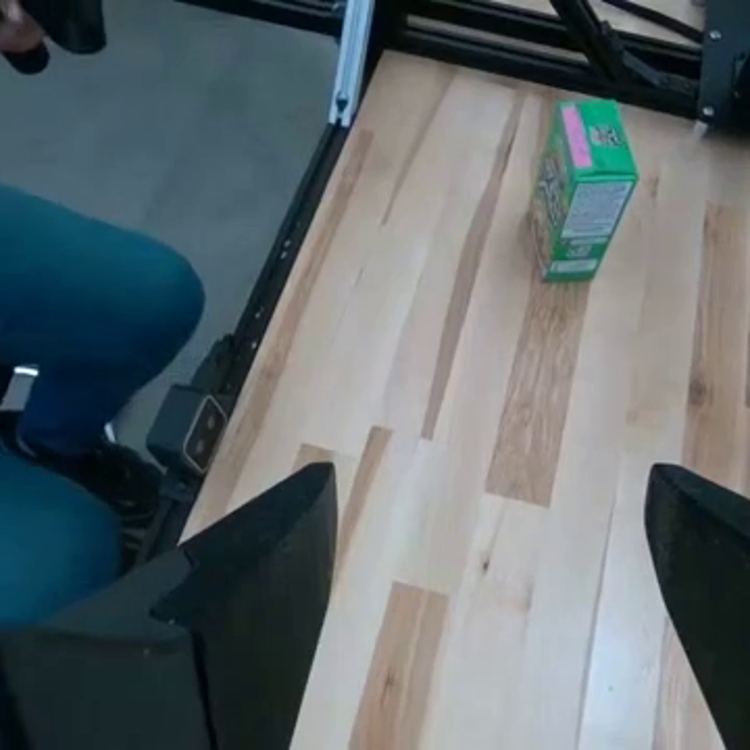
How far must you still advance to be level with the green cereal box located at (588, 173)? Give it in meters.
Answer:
Approximately 0.366 metres
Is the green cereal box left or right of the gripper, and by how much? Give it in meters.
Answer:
0.090 metres right
